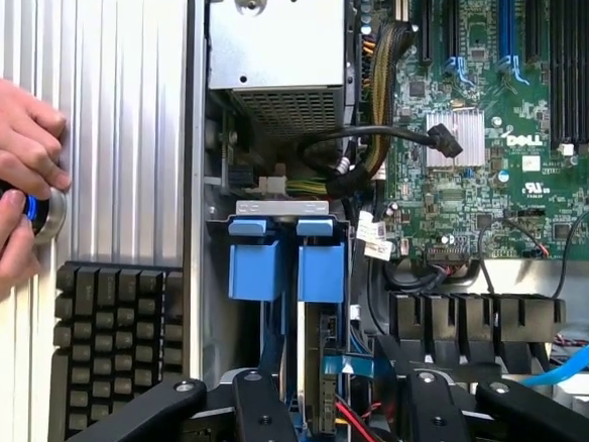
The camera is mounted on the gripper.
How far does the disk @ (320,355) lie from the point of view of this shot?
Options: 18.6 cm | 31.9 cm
18.6 cm
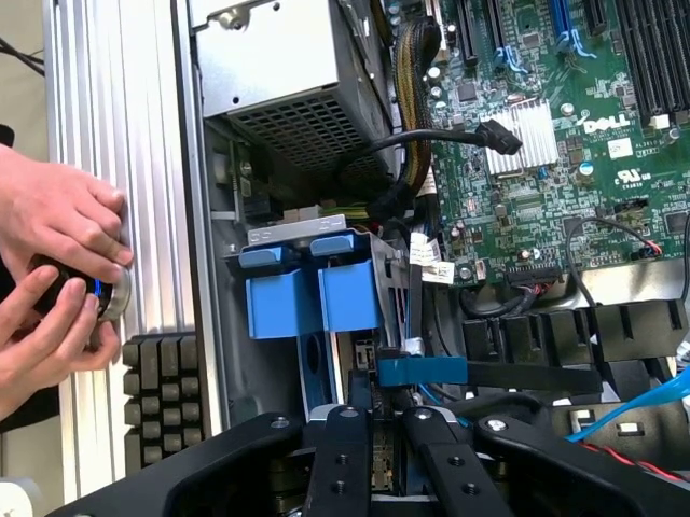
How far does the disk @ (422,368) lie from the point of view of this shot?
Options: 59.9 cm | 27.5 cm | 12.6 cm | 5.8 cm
12.6 cm
